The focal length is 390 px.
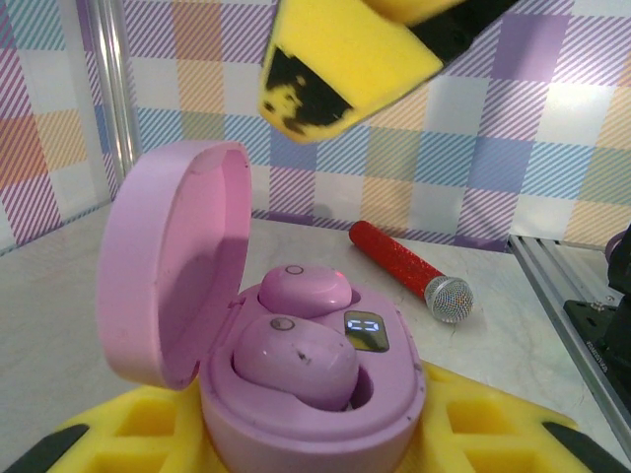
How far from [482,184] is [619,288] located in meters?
0.332

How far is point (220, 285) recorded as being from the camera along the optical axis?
0.315ft

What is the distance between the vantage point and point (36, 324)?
39.7cm

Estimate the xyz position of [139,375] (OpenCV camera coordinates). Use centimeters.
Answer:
(-2.5, 2.1, 5.7)

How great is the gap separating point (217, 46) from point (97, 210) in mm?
355

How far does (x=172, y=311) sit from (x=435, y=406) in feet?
0.165

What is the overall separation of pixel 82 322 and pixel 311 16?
1.348 feet

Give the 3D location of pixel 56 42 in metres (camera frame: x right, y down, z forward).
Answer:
(-0.396, -0.305, 0.598)

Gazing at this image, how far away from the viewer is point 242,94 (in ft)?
2.242

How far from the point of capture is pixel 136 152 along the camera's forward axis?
0.765m

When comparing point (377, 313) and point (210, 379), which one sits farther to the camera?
point (377, 313)

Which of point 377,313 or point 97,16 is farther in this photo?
point 97,16

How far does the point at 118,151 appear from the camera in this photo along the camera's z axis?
74.5 centimetres

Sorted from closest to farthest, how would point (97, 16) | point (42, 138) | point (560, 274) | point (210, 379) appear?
1. point (210, 379)
2. point (560, 274)
3. point (42, 138)
4. point (97, 16)

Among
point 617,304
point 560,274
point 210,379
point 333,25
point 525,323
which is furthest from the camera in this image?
point 560,274

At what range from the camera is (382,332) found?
0.247ft

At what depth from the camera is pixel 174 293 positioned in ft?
0.244

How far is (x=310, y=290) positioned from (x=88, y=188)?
0.744 metres

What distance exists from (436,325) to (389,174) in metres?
0.328

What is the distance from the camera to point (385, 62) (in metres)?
0.112

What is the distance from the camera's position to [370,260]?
1.847 ft

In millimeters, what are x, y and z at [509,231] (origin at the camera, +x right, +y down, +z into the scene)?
(350, -12, 677)
